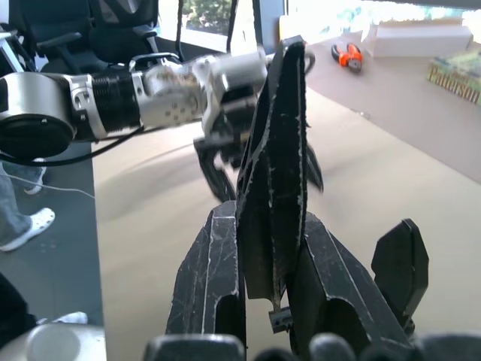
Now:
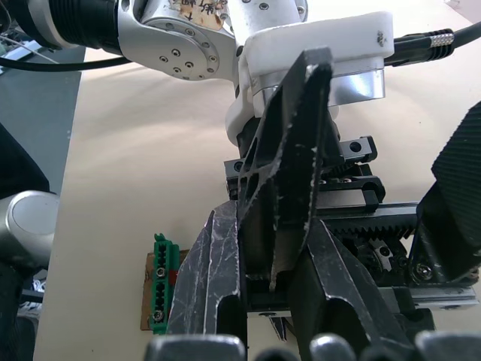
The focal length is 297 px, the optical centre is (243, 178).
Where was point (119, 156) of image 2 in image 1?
[148, 279]
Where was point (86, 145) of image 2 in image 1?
[118, 274]
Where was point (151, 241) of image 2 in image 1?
hidden
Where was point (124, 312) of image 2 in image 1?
out of view
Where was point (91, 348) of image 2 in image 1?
out of view
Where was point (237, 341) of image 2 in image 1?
on the gripper
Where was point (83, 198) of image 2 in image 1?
[126, 321]
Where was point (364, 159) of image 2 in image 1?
hidden
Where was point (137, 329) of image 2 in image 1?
out of view
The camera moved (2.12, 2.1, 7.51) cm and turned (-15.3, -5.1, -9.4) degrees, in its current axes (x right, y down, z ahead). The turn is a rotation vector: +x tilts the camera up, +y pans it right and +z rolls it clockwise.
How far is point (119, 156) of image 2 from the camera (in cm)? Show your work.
Match in image 1: (148, 279)
Lens distortion: small
Without the rotation = (148, 279) rotated by (15.3, 5.1, 9.4) degrees = (172, 182)
Shift in x = 172 − 119 = 53 px
Pixels from centre = 172 − 243 = -71 px
Depth = (focal length × move right − pixels from centre × move ahead) ÷ shift = (297 × 2.12 − (-71) × 7.51) ÷ 53 = (629.64 − (-533.21)) ÷ 53 = 1162.85 ÷ 53 = 21.9 cm
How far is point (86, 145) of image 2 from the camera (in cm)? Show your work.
Match in image 1: (118, 274)
Lens distortion: small
Without the rotation = (118, 274) rotated by (15.3, 5.1, 9.4) degrees = (146, 172)
Shift in x = 146 − 86 = 60 px
Pixels from centre = 146 − 243 = -97 px
Depth = (focal length × move right − pixels from centre × move ahead) ÷ shift = (297 × 2.12 − (-97) × 7.51) ÷ 60 = (629.64 − (-728.47)) ÷ 60 = 1358.11 ÷ 60 = 22.6 cm
